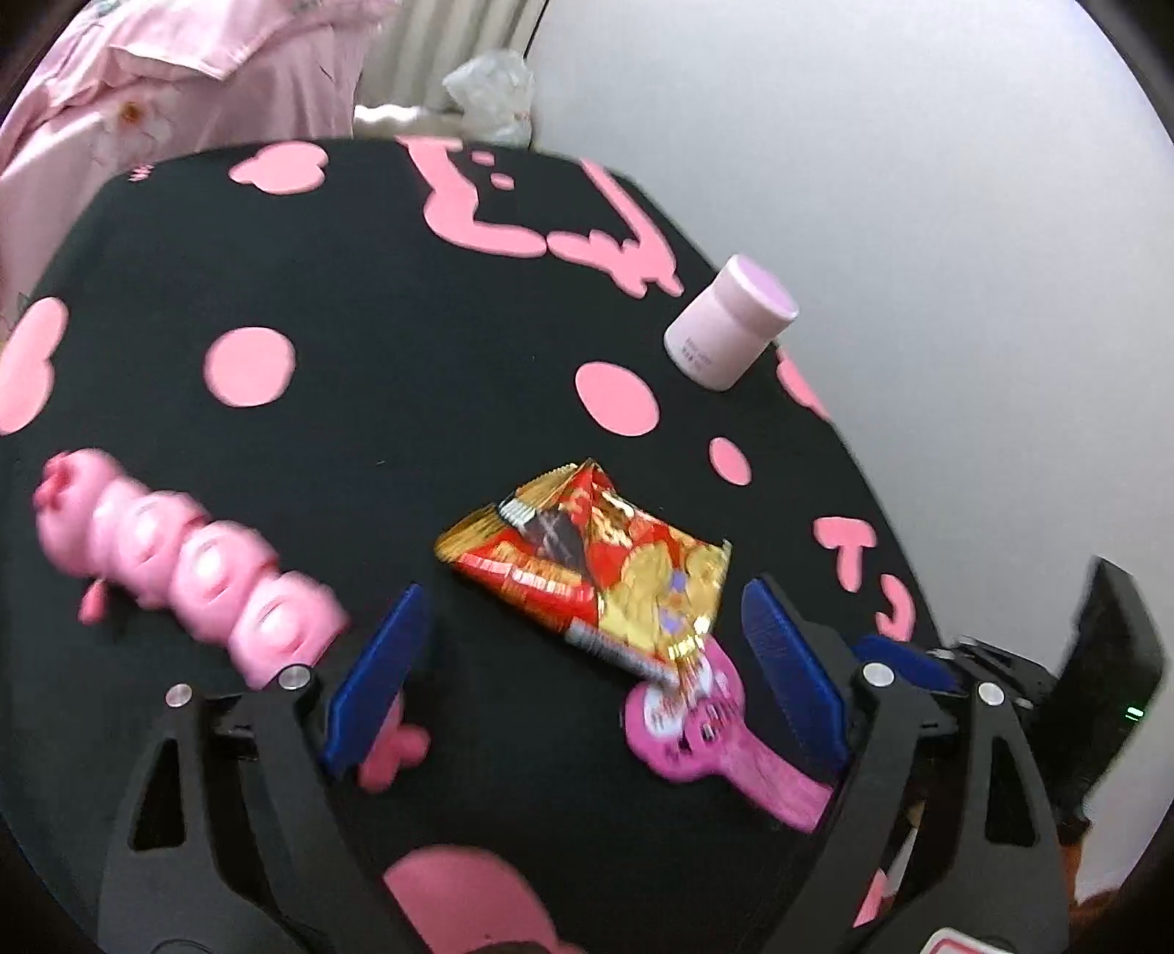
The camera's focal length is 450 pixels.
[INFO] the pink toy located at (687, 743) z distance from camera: 124mm
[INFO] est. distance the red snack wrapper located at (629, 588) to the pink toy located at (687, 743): 57mm
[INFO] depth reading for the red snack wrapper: 134mm
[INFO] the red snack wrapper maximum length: 81mm
